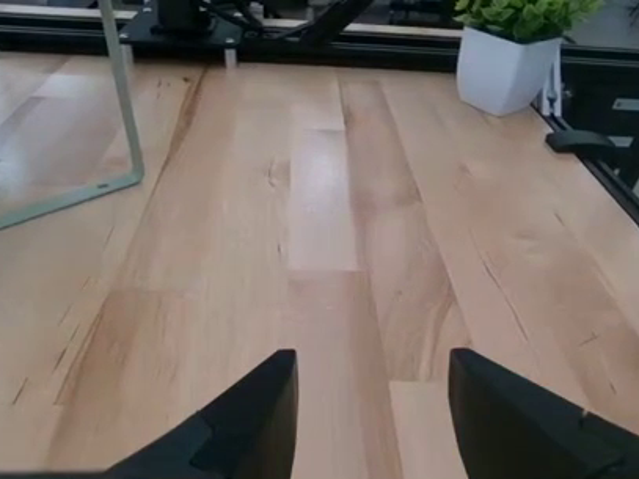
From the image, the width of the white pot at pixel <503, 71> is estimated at 3.3 inches.
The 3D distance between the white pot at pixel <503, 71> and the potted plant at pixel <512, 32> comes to 1.3 inches.
